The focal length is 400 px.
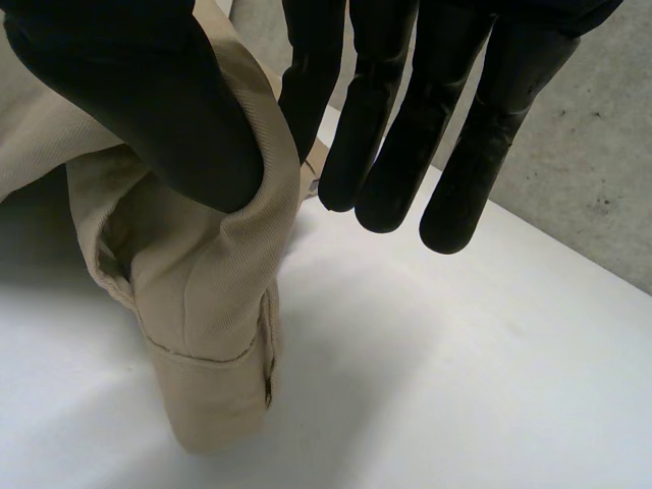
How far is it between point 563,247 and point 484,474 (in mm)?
405

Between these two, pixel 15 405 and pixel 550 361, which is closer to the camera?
pixel 15 405

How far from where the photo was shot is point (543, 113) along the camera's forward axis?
552mm

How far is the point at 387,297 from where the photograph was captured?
14.85 inches

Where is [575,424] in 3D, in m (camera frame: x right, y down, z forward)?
(0.202, 0.146, 0.318)

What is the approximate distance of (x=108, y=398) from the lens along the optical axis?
25.3cm

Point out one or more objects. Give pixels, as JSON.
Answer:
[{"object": "shorts", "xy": [205, 295]}]

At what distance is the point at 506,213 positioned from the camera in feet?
1.939

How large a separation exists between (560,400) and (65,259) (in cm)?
42.0

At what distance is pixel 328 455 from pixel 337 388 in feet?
0.160

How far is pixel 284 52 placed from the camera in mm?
783

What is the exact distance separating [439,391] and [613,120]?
0.441m

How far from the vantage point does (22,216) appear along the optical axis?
0.329 m

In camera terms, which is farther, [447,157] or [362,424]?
[447,157]

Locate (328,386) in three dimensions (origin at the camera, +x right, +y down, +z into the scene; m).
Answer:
(0.004, 0.105, 0.290)

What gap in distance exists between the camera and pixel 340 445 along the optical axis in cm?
25.8

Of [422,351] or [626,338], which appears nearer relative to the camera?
[422,351]

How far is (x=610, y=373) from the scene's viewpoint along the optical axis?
37.8cm
